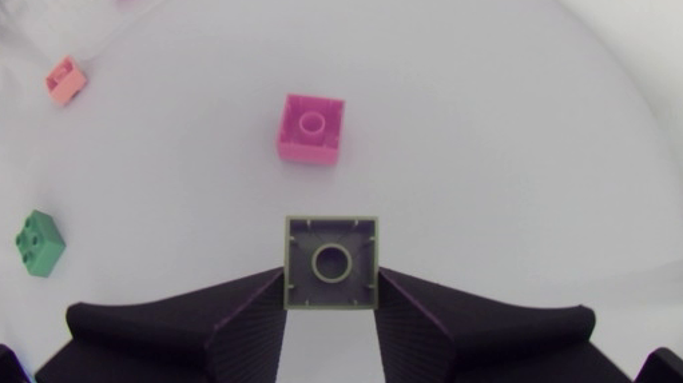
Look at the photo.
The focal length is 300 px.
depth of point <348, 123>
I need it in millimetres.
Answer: 178 mm.
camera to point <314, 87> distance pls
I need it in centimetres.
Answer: 18 cm.
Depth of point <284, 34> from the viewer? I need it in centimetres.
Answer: 20 cm.
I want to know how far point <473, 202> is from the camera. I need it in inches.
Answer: 7 in.
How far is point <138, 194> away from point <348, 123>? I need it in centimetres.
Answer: 13 cm.
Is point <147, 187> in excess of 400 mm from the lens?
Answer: No.
